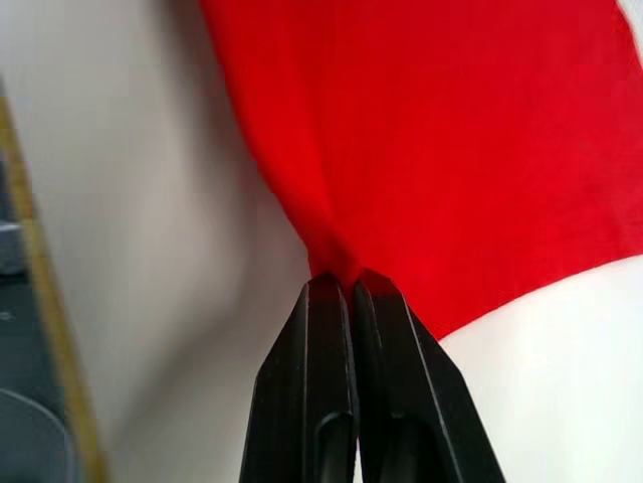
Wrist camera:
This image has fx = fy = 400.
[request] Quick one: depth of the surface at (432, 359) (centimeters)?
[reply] Around 6.4 centimeters.
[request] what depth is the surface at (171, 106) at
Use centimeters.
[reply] 9.2 centimeters from the camera.
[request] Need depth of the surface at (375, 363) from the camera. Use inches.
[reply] Roughly 2.5 inches.
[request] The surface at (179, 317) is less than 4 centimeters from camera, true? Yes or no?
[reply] No.
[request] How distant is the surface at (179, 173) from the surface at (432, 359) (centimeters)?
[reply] 6.9 centimeters or so.
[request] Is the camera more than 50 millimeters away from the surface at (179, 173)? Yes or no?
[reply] Yes.
